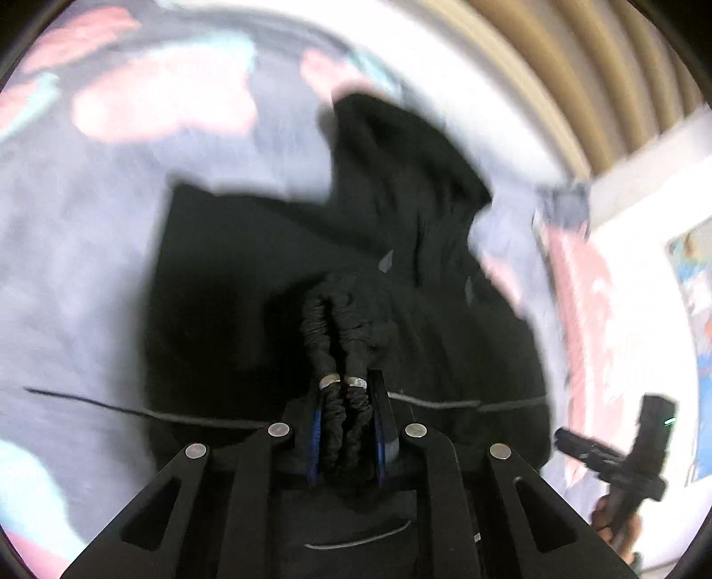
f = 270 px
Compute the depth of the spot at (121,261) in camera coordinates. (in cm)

13.8

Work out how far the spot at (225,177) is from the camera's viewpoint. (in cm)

20.3

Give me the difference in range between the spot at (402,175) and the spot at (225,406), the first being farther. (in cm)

15.9

